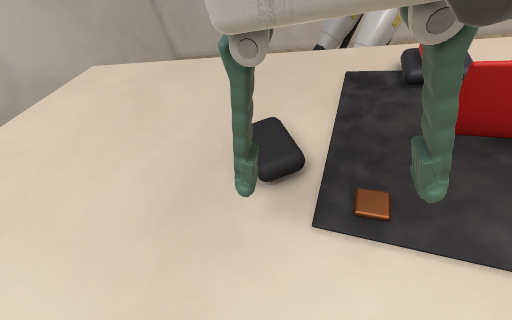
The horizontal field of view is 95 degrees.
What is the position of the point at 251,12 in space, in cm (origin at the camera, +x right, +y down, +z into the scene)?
(-0.2, -5.5, 8.8)

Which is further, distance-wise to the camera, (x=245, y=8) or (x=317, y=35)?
(x=317, y=35)

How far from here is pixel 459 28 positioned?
0.293ft

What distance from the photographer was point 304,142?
332 millimetres

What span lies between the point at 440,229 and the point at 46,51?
238.1 cm

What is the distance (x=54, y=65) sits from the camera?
68.56 inches

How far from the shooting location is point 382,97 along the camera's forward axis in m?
0.36

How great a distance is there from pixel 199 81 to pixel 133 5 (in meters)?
2.46

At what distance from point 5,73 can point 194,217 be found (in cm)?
204.5

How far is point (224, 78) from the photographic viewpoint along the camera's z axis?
1.710ft

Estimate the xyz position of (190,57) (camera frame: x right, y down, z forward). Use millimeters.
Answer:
(-794, -1243, 2857)

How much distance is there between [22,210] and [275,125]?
397 millimetres

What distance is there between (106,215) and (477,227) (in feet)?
1.34

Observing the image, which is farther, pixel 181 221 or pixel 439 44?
pixel 181 221

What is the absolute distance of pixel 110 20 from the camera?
2105 mm

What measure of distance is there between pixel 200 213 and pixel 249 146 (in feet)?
0.49

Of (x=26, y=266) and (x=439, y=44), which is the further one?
(x=26, y=266)

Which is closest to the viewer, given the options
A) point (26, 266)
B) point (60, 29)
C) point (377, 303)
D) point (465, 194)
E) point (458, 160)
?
point (377, 303)

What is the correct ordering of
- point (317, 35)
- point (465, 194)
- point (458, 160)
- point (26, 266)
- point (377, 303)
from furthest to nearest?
point (317, 35) > point (26, 266) > point (458, 160) > point (465, 194) > point (377, 303)

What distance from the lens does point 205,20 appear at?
8.178 ft

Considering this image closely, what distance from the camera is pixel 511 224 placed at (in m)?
0.20

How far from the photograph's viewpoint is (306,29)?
225.9cm

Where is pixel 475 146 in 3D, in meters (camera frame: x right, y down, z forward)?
(0.249, -0.015, 0.267)
